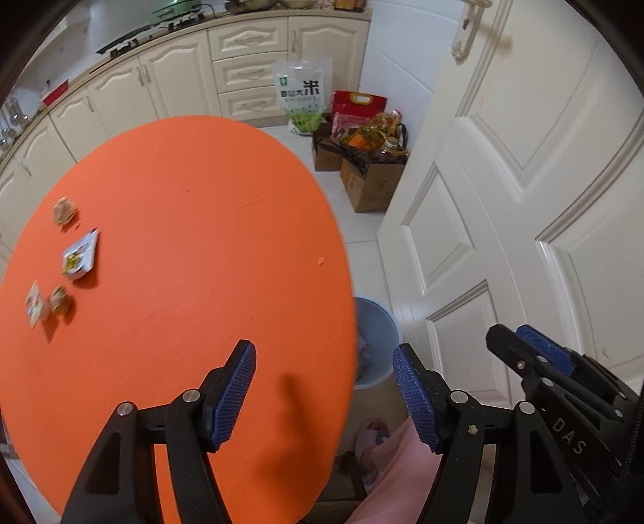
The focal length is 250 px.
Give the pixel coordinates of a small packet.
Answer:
(37, 304)

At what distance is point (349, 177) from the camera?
106.1 cm

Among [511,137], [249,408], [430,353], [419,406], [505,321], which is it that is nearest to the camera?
[419,406]

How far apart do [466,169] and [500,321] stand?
30.1 cm

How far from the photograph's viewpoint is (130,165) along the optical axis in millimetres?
230

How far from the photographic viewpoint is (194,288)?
171mm

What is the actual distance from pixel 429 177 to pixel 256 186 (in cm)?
52.0

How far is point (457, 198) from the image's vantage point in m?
0.468

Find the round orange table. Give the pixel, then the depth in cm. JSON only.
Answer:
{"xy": [181, 241], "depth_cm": 18.7}

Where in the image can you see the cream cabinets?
[160, 84]

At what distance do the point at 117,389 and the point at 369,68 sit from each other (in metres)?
1.483

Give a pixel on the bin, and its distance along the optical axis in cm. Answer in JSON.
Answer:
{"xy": [376, 338], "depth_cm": 76.3}

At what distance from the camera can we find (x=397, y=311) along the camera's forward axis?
0.883 m

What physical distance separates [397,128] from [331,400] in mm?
983

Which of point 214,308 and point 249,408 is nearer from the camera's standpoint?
point 249,408

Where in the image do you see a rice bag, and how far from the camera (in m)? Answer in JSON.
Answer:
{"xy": [302, 94], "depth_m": 1.066}

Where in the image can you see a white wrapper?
(81, 258)

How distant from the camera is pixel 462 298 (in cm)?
49.4

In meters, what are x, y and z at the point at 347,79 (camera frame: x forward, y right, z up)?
(1.087, 0.133, 1.127)

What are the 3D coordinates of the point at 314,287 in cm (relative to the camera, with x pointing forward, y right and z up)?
(17.7, -0.6, -0.4)

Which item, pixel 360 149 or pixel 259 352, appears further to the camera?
pixel 360 149

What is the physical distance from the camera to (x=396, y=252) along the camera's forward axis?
2.801 ft

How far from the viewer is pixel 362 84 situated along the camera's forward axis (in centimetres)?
108.7
